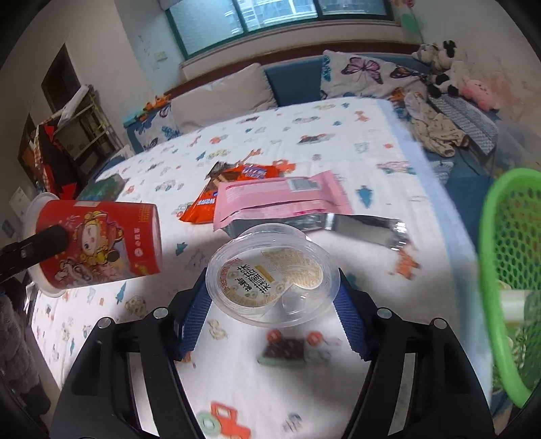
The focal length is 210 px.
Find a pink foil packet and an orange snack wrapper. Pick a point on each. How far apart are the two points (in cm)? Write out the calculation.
Pink foil packet: at (284, 197), depth ~ 18.4 cm
Orange snack wrapper: at (200, 212), depth ~ 23.1 cm
Difference across the image ~ 9.5 cm
Depth difference = 23.1 - 18.4 = 4.7 cm
Distance = sqrt(difference across the image**2 + depth difference**2) = sqrt(9.5**2 + 4.7**2) = 10.6 cm
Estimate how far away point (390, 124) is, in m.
0.284
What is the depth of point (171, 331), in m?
0.064
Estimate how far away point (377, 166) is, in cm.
22.2
